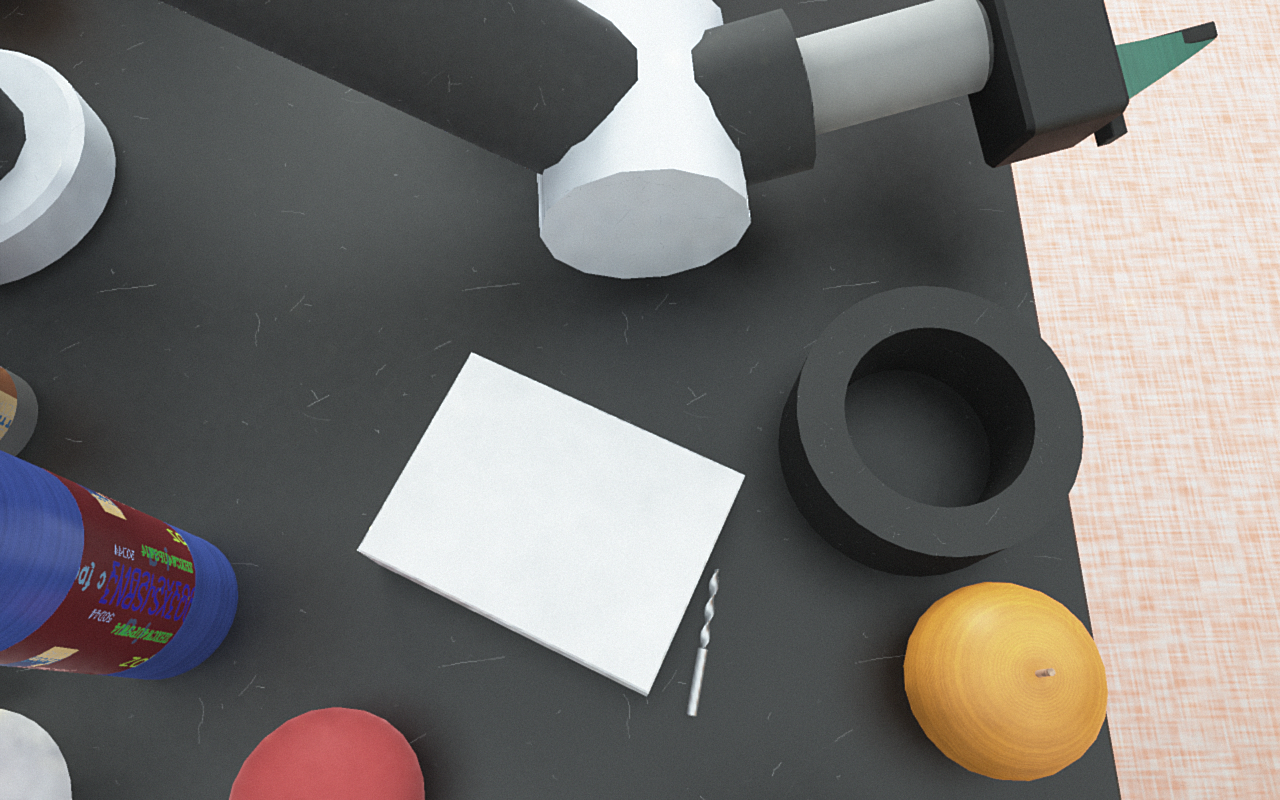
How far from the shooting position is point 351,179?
0.453 metres

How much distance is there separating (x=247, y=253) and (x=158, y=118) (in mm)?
96

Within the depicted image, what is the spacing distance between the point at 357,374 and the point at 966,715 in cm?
29.0

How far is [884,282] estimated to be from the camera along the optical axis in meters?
0.436

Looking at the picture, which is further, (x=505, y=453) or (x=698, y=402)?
(x=698, y=402)

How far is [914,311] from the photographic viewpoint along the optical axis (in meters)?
0.378

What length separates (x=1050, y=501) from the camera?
1.153 feet

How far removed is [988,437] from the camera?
0.409 meters

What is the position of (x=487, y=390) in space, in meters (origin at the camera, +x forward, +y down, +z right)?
(0.379, -0.004, -0.064)

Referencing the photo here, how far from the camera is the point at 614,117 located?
1.140ft

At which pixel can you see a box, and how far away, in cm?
(555,521), 36.0 cm

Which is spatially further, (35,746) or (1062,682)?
(35,746)

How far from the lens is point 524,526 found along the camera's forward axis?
36.0 centimetres

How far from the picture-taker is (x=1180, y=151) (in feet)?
4.350

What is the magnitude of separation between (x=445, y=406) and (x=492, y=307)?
2.82 inches

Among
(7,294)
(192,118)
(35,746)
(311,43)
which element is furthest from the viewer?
(192,118)

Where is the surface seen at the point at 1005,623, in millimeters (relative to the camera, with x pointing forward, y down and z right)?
(322, 79, 130)

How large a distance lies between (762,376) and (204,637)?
259 mm
